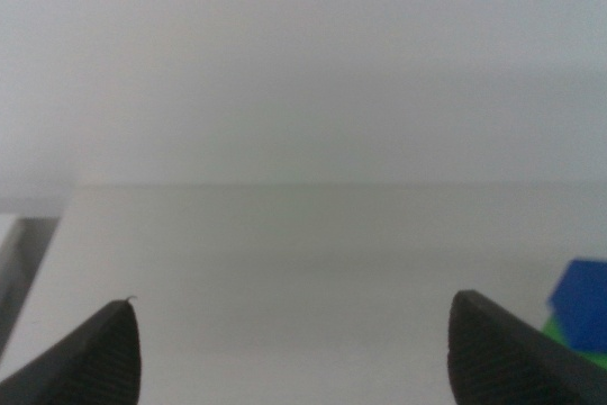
Operator: By how much, and which way, is the blue cube at (595, 304) off to the side of the gripper, in mm? Reply in plain English.
Robot: The sideways correction needed to align the end effector with the blue cube at (595, 304) is 225 mm to the right.
Operator: How far must I push the gripper forward so the fingertips line up with the blue cube at (595, 304), in mm? Reply in plain English.
Robot: Counting only the direction the gripper points, the blue cube at (595, 304) is ahead of the jaw tips by 211 mm.
